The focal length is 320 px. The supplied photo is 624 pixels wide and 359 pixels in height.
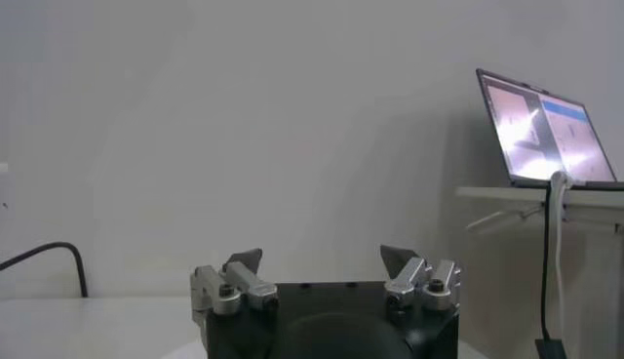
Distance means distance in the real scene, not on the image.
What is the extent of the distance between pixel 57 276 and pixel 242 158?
32.7 centimetres

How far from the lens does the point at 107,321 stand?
413 mm

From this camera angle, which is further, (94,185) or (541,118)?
(541,118)

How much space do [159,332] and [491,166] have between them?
2.559ft

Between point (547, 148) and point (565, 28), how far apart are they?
45.2 centimetres

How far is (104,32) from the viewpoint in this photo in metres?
0.48

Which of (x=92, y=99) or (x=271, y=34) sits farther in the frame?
(x=271, y=34)

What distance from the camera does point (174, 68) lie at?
52.3cm

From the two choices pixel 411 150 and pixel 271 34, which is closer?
pixel 271 34

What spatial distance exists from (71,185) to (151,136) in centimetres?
13.5

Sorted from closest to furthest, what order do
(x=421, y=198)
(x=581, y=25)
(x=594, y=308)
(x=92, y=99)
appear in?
(x=92, y=99) → (x=594, y=308) → (x=421, y=198) → (x=581, y=25)

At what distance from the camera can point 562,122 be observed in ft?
2.53

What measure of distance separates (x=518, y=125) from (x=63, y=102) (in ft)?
2.71

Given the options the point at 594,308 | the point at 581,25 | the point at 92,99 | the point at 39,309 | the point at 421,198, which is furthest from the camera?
the point at 581,25

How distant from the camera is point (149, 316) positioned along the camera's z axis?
43.5cm

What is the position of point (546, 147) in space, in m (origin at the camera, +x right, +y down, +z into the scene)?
(0.502, -0.077, 0.697)

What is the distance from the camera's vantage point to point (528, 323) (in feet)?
2.33

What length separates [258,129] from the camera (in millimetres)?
582

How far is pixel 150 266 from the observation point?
1.709ft

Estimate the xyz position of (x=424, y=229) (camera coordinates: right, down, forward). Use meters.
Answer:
(0.243, 0.103, 0.720)

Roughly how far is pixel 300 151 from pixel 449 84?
40.0cm

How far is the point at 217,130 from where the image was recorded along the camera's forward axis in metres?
0.56

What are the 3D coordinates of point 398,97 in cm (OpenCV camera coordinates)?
(17.8, -18.5, 69.3)
